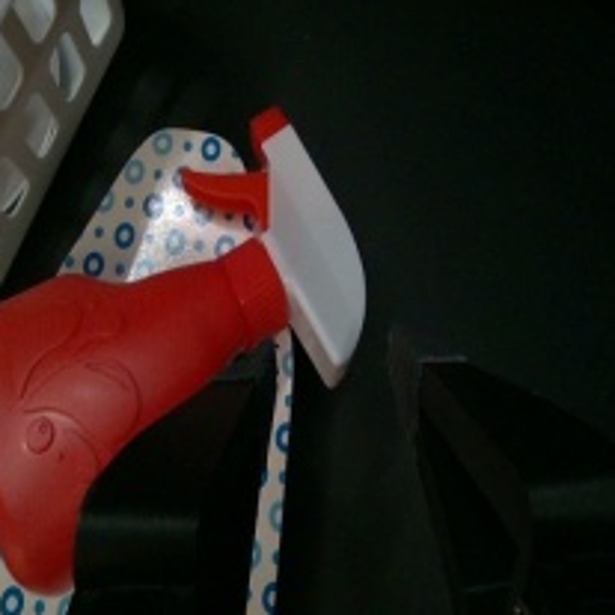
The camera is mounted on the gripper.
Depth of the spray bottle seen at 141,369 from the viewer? The z-distance from the camera to the spray bottle seen at 141,369 is 15.2 centimetres.
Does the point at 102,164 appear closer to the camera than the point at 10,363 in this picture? No.
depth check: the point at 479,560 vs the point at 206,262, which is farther Of the pair the point at 479,560 and the point at 206,262, the one farther out is the point at 206,262.
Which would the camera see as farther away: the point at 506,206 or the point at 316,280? Between the point at 506,206 and the point at 316,280, the greater distance from the camera belongs to the point at 506,206.
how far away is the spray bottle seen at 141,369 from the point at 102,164 The direct distance between the point at 102,164 and the spray bottle seen at 141,369 works out to 12.7 centimetres.
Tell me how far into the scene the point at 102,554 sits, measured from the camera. In this image, the depth of the point at 102,554 is roughly 7.1 centimetres.
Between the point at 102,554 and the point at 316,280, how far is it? Measured in 3D, the distance from the point at 316,280 to the point at 102,554 is 11.7 centimetres.
